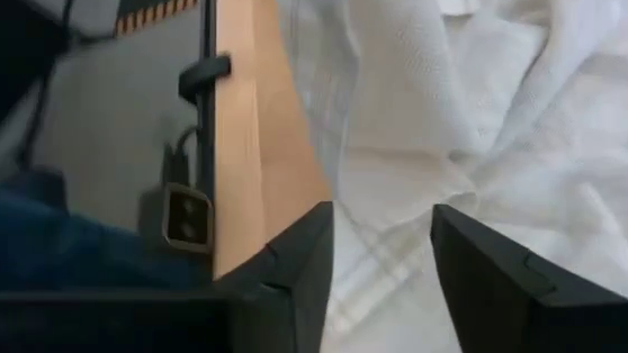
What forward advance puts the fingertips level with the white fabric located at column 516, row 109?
13.4 cm
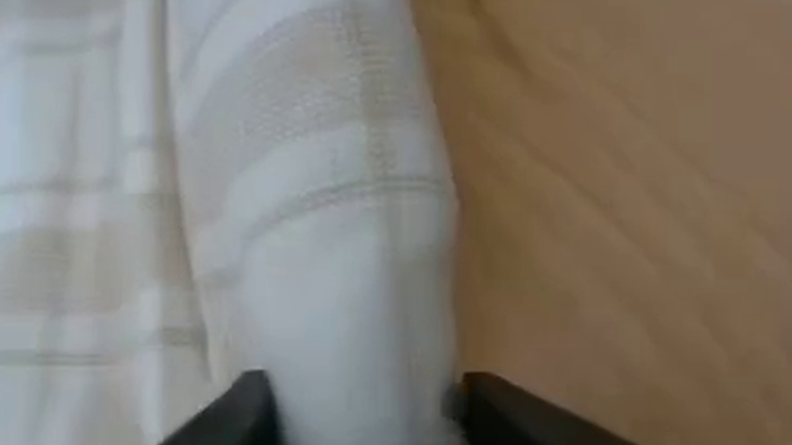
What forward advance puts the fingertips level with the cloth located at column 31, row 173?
6.4 cm
